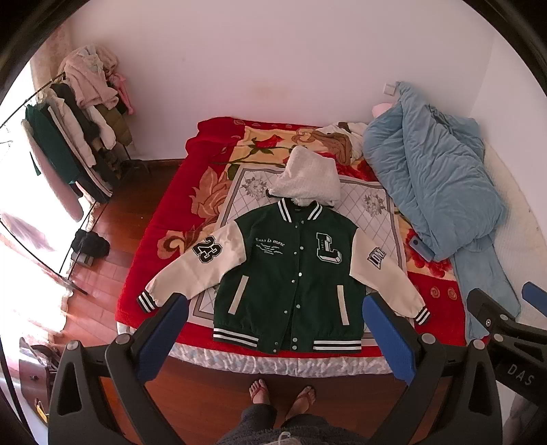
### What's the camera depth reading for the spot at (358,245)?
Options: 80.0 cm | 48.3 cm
80.0 cm

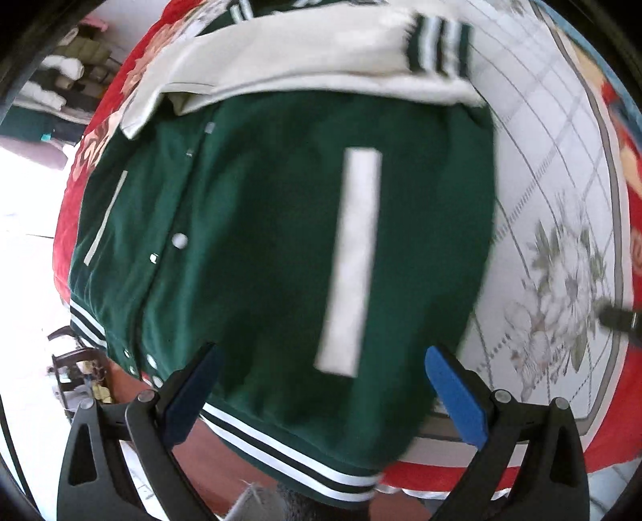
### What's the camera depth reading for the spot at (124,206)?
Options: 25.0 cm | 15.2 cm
25.0 cm

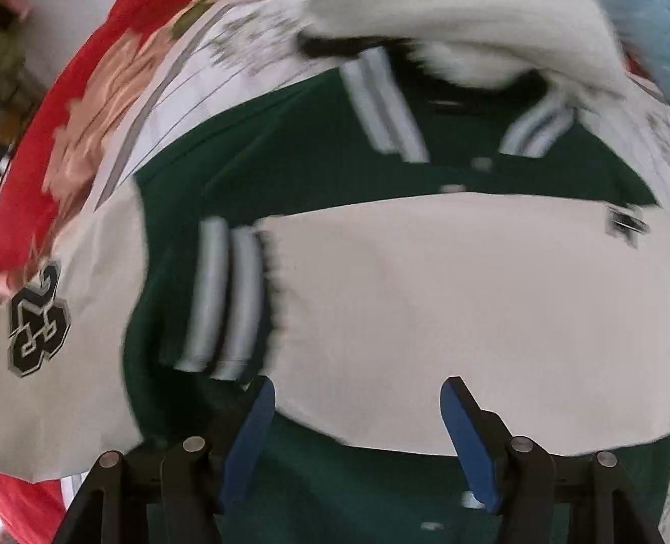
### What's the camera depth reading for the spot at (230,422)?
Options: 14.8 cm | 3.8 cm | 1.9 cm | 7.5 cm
7.5 cm

